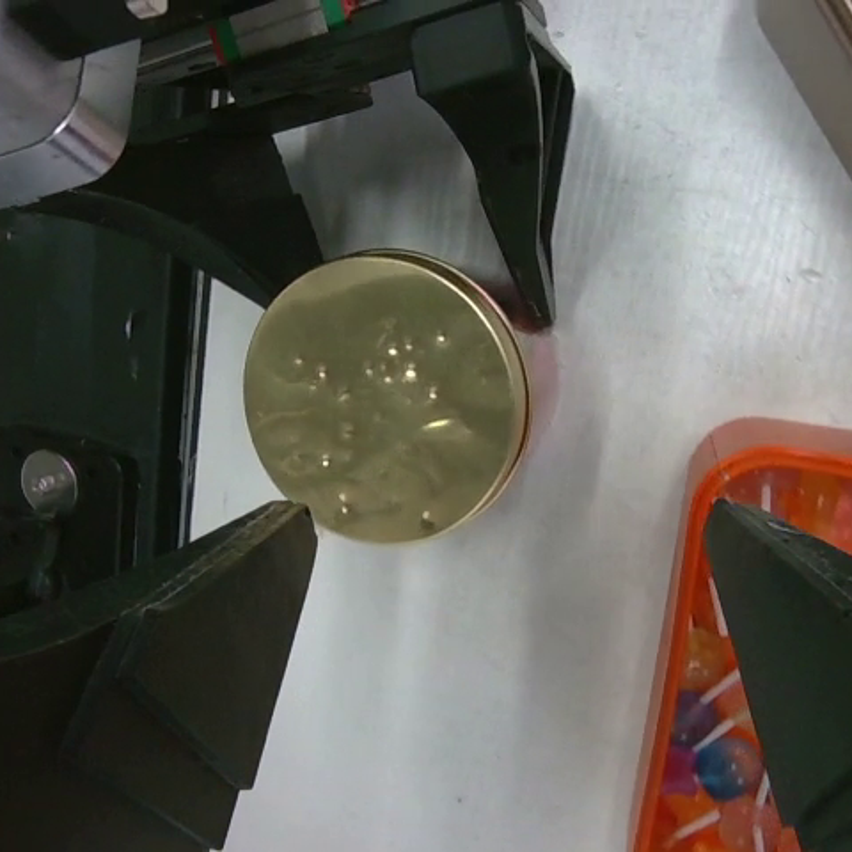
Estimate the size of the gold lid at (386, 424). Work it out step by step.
True size ≈ 7.9 cm
Opposite edges: (386, 252), (386, 542)
Size in pixels = 542 - 252 = 290 px
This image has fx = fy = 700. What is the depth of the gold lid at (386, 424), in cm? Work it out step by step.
Depth = focal length * true size / size in pixels = 700 * 7.9 / 290 = 19.1 cm
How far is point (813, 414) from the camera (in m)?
0.227
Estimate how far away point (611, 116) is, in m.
0.227
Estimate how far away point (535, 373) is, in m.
0.246
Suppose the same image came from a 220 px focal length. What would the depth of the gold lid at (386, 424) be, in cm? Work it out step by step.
Depth = focal length * true size / size in pixels = 220 * 7.9 / 290 = 6.0 cm
